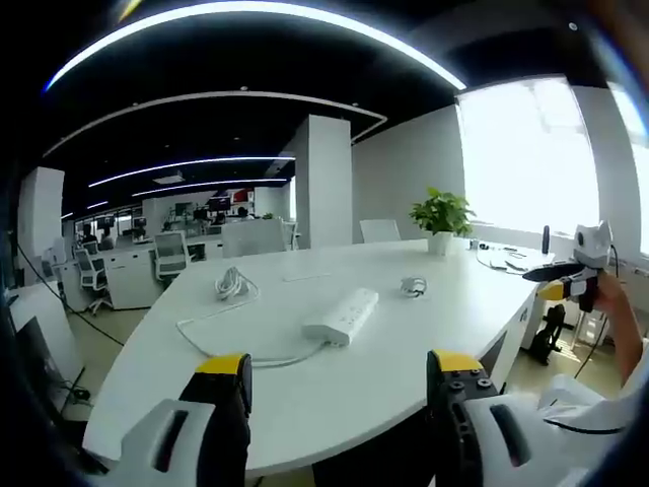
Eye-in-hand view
(1) Verify: the spot at pixel x=293, y=338 has smaller depth from the camera than the spot at pixel x=260, y=203. Return a boolean.
Solution: true
(2) i need the depth for the spot at pixel x=273, y=292
Solution: About 60 cm from the camera.
(3) Tell me which of the spot at pixel x=383, y=144 and the spot at pixel x=306, y=119 sits nearer to the lens.
Solution: I'd say the spot at pixel x=306, y=119.
(4) Looking at this photo, what's the depth of the spot at pixel x=462, y=306?
Solution: Approximately 44 cm.
(5) Can you estimate how far the spot at pixel x=299, y=386 is from the spot at pixel x=462, y=306?
Solution: It comes to 41 cm.
(6) How much distance separates the camera from the spot at pixel x=299, y=386?
Solution: 24 cm.
